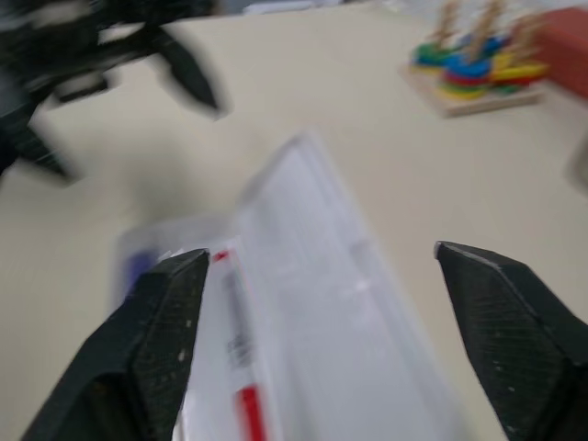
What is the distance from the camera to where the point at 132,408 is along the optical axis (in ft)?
0.20

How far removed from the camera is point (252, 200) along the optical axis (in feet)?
0.88

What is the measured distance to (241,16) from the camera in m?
0.65

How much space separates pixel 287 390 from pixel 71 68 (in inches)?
8.64

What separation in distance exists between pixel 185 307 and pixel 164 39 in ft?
0.59

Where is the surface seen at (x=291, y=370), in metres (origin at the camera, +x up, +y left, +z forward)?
(-0.087, -0.001, 0.209)

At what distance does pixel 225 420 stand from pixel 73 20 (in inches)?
9.11

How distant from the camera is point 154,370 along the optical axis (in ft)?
0.21

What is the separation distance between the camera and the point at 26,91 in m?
0.18

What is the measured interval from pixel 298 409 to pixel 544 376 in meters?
0.17

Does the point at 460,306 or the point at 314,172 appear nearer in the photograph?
the point at 460,306

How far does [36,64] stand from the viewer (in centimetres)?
18.4

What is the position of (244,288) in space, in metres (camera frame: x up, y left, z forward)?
(-0.049, 0.033, 0.266)

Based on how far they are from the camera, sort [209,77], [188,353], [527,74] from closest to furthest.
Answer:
1. [188,353]
2. [209,77]
3. [527,74]

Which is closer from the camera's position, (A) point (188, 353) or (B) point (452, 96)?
(A) point (188, 353)

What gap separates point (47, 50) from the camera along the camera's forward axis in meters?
0.18

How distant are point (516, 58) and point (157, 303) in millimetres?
507

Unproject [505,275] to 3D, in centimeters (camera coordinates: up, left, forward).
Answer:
(-1.1, -4.3, 7.2)

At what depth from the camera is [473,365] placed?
0.272 ft

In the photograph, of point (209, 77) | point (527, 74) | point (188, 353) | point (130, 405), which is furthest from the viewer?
point (527, 74)

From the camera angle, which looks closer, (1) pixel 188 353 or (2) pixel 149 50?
(1) pixel 188 353

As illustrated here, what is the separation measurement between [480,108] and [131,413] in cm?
48.2

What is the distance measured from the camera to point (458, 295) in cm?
9.1
